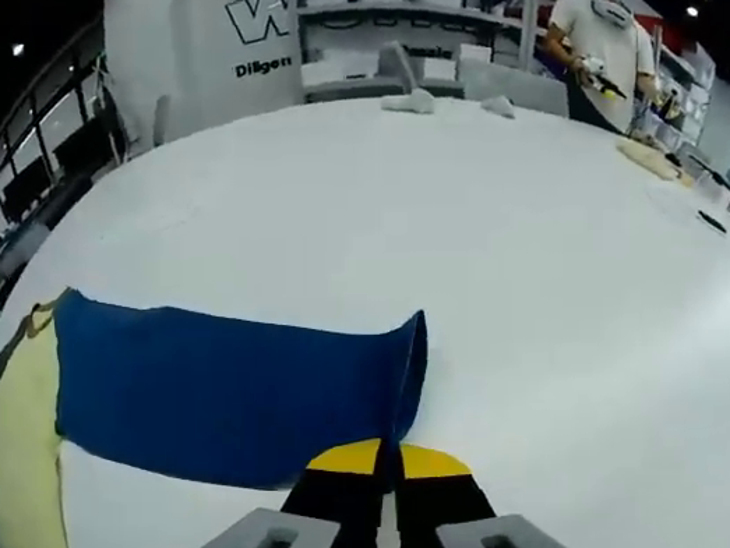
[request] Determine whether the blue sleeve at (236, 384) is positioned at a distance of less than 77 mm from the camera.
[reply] no
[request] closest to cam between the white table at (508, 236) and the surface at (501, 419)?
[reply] surface at (501, 419)
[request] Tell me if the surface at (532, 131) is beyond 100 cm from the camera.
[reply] no
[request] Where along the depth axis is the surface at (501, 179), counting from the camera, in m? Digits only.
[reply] 0.327
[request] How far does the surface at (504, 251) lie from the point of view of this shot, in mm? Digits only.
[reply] 224
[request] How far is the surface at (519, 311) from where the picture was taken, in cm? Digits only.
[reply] 17.8
